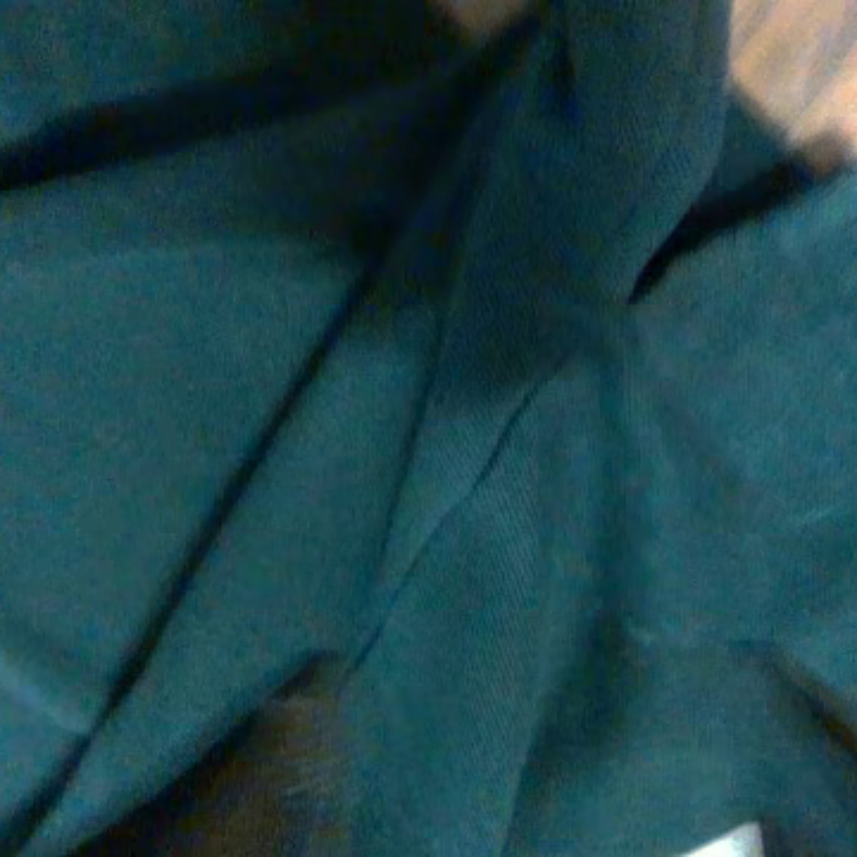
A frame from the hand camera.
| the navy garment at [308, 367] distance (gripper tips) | 3.4 inches |
